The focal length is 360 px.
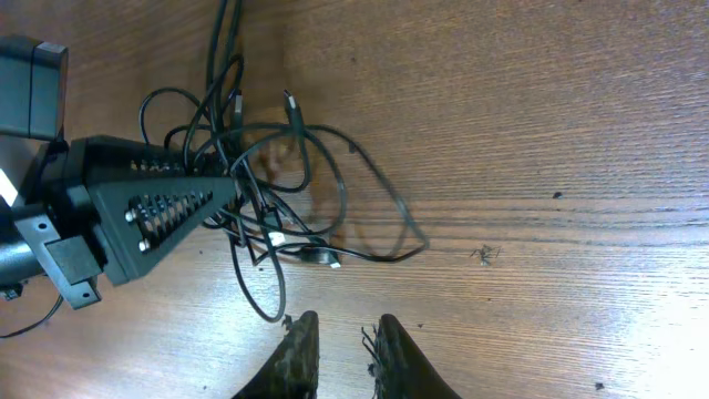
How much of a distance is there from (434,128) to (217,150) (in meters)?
0.16

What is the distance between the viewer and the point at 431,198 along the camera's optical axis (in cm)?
24.1

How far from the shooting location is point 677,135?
0.591 feet

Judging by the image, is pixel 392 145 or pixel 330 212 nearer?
pixel 392 145

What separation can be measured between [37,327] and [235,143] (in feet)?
1.79

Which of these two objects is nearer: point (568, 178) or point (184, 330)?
point (568, 178)

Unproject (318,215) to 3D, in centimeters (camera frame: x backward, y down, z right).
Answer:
(-28.2, 1.3, -2.6)

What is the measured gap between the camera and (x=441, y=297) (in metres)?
0.26

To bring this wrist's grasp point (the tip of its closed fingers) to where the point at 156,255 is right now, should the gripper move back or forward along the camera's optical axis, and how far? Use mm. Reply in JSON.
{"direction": "forward", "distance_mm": 117}

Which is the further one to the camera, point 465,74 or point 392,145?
point 392,145

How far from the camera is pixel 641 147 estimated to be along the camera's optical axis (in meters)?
0.19

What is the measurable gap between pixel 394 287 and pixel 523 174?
0.405 feet

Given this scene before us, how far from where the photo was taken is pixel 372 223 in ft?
0.87

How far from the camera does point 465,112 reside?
8.52 inches

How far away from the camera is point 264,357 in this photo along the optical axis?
1.184ft

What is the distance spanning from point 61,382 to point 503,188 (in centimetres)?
73.9

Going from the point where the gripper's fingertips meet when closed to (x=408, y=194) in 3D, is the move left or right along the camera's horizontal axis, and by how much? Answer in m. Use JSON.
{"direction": "right", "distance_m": 0.039}

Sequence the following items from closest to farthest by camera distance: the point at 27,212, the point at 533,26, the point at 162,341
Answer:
the point at 27,212, the point at 533,26, the point at 162,341

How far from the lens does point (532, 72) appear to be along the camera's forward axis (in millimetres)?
197

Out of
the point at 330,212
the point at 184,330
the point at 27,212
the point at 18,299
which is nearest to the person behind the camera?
the point at 27,212

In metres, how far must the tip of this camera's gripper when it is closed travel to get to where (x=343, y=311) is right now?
0.21

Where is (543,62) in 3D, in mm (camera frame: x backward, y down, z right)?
(-193, -74, 104)

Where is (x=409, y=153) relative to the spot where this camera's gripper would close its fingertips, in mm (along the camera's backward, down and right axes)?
(-143, -65, 38)

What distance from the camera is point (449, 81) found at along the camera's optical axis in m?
0.21

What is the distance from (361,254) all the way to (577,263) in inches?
5.60

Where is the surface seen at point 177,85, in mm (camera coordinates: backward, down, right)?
(-298, -94, -145)

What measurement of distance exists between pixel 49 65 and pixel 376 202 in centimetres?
19.5
